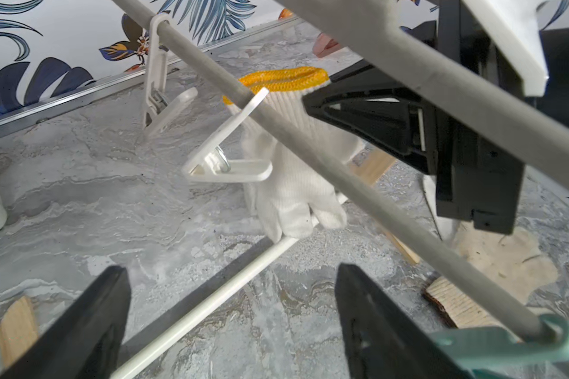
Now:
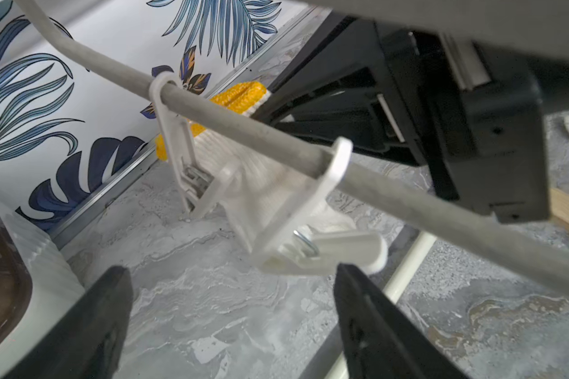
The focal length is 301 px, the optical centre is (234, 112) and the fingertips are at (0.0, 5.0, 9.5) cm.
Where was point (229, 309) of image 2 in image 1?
[130, 239]
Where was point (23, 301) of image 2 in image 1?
out of view
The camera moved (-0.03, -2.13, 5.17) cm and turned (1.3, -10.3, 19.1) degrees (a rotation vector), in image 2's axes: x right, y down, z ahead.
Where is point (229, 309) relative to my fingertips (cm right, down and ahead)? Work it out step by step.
Match in image 1: (130, 239)
Lens distortion: small, but non-square pixels can throw off triangulation
Depth by eye ≈ 32.0 cm
Right of the camera ≈ -0.5 cm
Down from the camera ≈ 19.6 cm
From the fingertips = (right, down, depth) - fingertips = (-0.5, 19.6, 32.0) - (0.0, 5.0, 9.5) = (-0.5, 14.6, 22.5) cm
Between the fingers? no
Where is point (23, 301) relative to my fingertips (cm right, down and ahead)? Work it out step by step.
Match in image 1: out of view, so can't triangulate
Depth by eye ≈ 23.1 cm
Right of the camera ≈ -16.2 cm
Down from the camera ≈ 13.6 cm
From the fingertips = (right, down, depth) - fingertips = (-16.2, 13.6, 23.1) - (0.0, 5.0, 9.5) = (-16.2, 8.6, 13.6) cm
Between the fingers? no
